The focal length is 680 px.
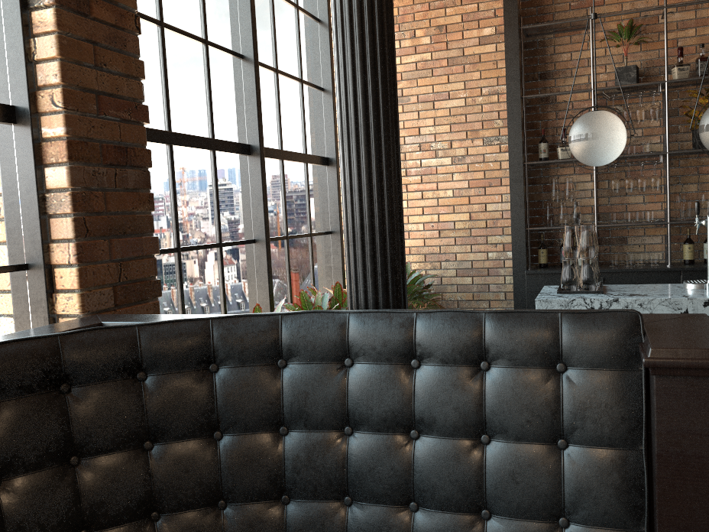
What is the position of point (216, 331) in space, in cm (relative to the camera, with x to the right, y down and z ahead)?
(-36, 17, 178)

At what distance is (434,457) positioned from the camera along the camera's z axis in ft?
5.38

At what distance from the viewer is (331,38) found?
5.08 meters

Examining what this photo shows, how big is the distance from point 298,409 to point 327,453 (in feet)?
0.44

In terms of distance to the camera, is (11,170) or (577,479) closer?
(577,479)

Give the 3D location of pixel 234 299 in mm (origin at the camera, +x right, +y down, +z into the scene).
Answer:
(-676, 187, 3807)

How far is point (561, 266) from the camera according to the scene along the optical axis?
598cm

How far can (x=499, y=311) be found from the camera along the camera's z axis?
1.64 meters

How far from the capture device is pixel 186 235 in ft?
11.1

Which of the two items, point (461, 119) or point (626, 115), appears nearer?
point (626, 115)

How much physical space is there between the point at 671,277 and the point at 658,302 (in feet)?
6.14

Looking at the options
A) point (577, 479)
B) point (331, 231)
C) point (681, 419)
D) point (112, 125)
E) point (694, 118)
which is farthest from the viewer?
point (694, 118)

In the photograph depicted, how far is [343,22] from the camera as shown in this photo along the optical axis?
2.14 m

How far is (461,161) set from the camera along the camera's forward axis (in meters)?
6.05

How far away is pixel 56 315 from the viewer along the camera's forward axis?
246 centimetres

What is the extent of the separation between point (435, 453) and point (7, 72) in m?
1.96

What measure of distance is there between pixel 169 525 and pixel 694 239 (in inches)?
214

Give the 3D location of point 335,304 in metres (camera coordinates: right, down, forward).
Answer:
(-0.11, 0.23, 3.98)

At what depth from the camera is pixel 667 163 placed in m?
5.52

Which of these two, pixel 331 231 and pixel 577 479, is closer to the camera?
pixel 577 479

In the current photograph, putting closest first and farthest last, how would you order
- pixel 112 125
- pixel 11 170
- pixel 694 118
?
pixel 11 170 → pixel 112 125 → pixel 694 118

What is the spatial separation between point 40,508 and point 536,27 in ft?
18.2

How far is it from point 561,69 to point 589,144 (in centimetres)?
234
